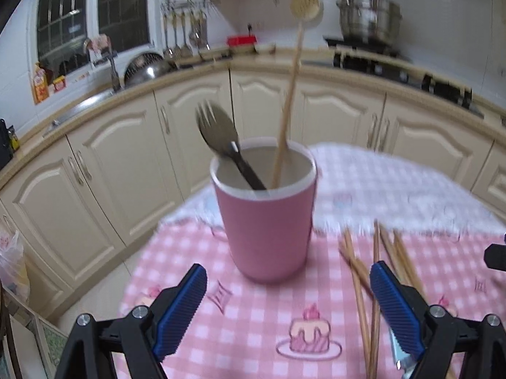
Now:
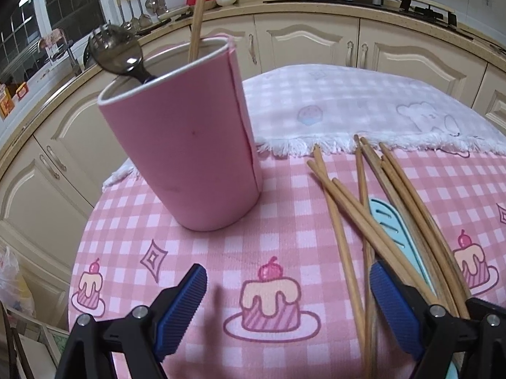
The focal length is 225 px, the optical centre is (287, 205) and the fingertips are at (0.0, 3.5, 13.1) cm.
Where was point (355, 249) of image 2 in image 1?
[367, 304]
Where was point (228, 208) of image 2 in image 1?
[287, 269]
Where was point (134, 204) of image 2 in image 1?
[197, 248]
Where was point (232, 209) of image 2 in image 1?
[289, 269]
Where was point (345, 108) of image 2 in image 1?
[369, 196]
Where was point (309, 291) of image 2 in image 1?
[336, 328]
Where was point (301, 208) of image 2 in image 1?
[334, 273]
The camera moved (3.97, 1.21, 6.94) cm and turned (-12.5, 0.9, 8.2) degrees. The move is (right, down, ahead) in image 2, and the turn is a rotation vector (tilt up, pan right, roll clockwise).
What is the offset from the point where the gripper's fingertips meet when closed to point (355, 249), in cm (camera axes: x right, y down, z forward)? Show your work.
Same point in image 1: (367, 304)
Lens distortion: too large to triangulate
Depth ≈ 13.6 cm
Right of the camera ≈ 4.3 cm
Down from the camera ≈ 2.8 cm
From the fingertips = (right, down, depth) - fingertips = (4.3, 2.8, 13.6) - (0.0, 3.5, 13.1) = (4.3, -0.7, 0.5) cm
Would closing now pinch that exact spot? maybe
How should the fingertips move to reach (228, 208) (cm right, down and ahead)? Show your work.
Same point in image 1: (287, 269)
Lens distortion: small
With the camera's turn undone = (287, 269) rotated by (12.5, -0.9, -8.2) degrees = (289, 218)
Disparity in x = 289 - 228 = 61 px
Pixels from centre = 289 - 287 = 2 px
Depth = (focal length * move right - pixels from centre * move ahead) / disparity = (225 * 3.97 - 2 * 6.94) / 61 = (893.25 - 13.88) / 61 = 879.37 / 61 = 14.4 cm
Right of the camera = (x - centre x) * depth / focal length = (228 - 287) * 14.4 / 225 = -3.8 cm
Down from the camera = (y - centre y) * depth / focal length = (208 - 205) * 14.4 / 225 = 0.2 cm
From the fingertips = (right, down, depth) - fingertips = (-3.8, 0.2, 14.4) - (0.0, 3.5, 13.1) = (-3.8, -3.3, 1.3) cm
Would closing now pinch that exact spot? no
